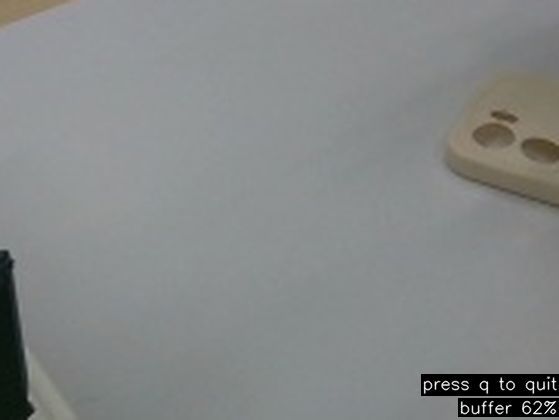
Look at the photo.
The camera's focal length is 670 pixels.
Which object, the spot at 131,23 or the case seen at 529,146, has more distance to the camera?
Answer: It's the spot at 131,23.
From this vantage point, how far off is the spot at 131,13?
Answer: 42 cm, roughly.
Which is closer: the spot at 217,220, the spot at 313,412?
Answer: It looks like the spot at 313,412 is nearer.
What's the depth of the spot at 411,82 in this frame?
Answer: 35 cm, roughly.
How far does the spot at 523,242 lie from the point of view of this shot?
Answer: The spot at 523,242 sits about 26 cm away.
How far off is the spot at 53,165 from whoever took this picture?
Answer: 31 cm, roughly.
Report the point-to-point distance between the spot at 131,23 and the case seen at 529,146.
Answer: Close to 24 cm.
